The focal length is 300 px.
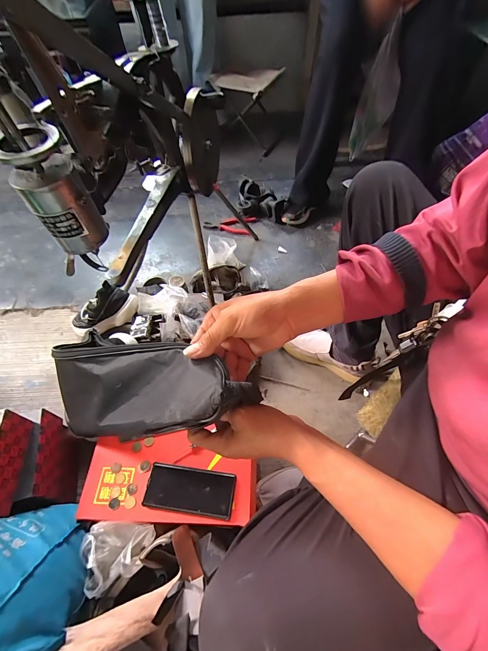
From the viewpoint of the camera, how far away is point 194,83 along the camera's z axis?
1.139m

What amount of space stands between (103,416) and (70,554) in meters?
0.279

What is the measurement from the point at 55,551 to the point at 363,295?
23.12 inches

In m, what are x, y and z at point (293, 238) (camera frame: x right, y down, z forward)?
(0.179, -0.309, 1.075)

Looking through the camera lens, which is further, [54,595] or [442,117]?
[442,117]

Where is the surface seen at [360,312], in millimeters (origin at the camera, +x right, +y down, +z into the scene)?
(137, -15, 349)

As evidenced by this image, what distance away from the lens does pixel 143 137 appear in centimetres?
51.3

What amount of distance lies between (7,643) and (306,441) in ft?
1.450

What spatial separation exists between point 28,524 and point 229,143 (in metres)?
1.376

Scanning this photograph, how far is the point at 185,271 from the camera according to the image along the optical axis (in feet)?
3.375

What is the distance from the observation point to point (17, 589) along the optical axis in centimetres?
39.3

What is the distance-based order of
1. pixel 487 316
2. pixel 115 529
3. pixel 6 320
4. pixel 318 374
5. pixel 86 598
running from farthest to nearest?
pixel 6 320
pixel 318 374
pixel 115 529
pixel 86 598
pixel 487 316

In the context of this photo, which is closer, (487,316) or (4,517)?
(487,316)

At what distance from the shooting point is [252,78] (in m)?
1.097

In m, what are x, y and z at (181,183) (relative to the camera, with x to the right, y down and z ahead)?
(-0.115, -0.262, 0.572)

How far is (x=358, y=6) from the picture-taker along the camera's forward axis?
76.9cm

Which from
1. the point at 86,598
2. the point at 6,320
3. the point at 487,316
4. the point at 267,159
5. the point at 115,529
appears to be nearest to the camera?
the point at 487,316

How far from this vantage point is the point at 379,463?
350mm

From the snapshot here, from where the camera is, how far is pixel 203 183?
61.5 centimetres

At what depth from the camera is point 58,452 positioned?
63.1cm

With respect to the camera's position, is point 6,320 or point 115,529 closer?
point 115,529

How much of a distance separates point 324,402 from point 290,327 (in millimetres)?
488

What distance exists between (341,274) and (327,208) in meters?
0.881
